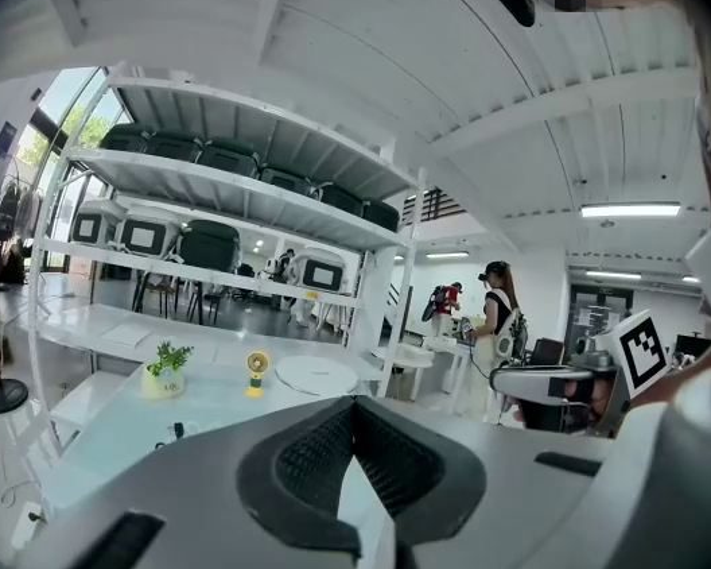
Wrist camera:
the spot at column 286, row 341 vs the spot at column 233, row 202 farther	The spot at column 286, row 341.
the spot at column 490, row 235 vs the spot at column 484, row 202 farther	The spot at column 490, row 235.
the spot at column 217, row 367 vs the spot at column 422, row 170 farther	The spot at column 422, row 170.
